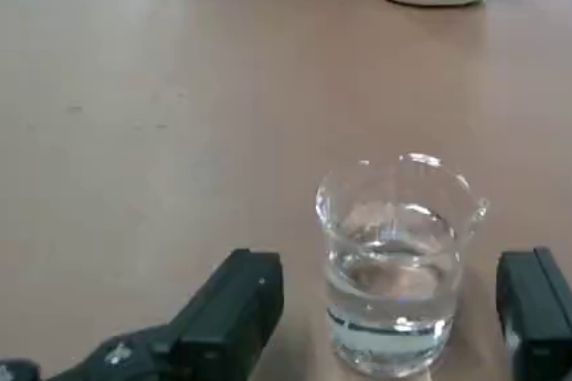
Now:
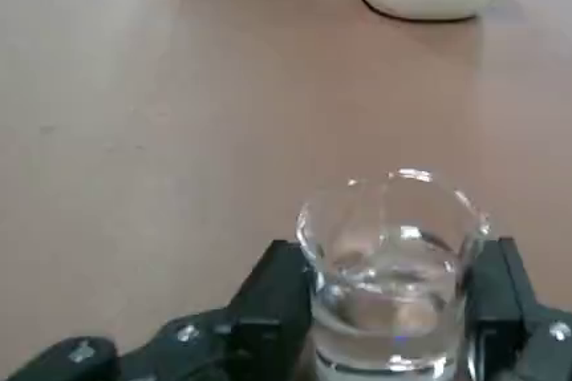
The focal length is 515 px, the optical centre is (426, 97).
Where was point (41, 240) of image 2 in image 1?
[75, 214]
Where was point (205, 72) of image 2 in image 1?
[218, 57]
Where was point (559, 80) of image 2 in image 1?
[559, 66]
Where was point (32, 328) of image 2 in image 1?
[72, 291]
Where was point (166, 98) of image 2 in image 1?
[183, 83]
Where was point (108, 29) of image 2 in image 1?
[125, 15]
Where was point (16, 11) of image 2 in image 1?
out of view
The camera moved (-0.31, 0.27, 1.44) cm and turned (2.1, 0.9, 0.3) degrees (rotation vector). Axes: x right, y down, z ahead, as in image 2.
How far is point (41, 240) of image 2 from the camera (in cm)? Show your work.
Match in image 1: (75, 214)
Lens distortion: small
Without the rotation = (75, 214) rotated by (-2.1, -0.9, -0.3) degrees = (60, 237)
Shift in x = 60 - 41 = 19 px
Pixels from centre = 60 - 426 = -366 px
Depth = (focal length * move right - pixels from centre * move ahead) / shift = (515 * (-0.31) - (-366) * 1.44) / 19 = (-159.65 - (-527.04)) / 19 = 367.39 / 19 = 19.3 cm
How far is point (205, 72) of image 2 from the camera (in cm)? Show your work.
Match in image 1: (218, 57)
Lens distortion: small
Without the rotation = (218, 57) rotated by (-2.1, -0.9, -0.3) degrees = (209, 77)
Shift in y = 77 - 72 = 5 px, too small to triangulate
Estimated depth: about 34.0 cm
